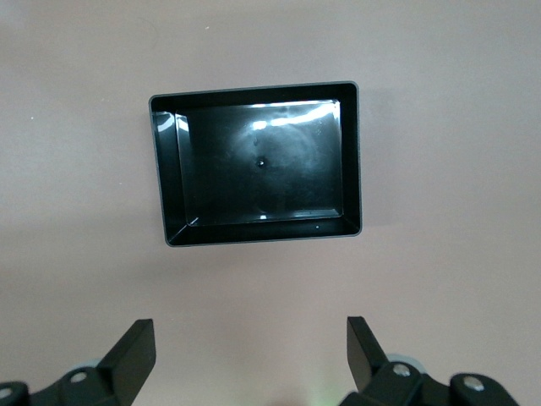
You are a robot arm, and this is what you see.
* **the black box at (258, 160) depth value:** 0.610 m.
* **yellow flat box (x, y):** Can't see any yellow flat box.
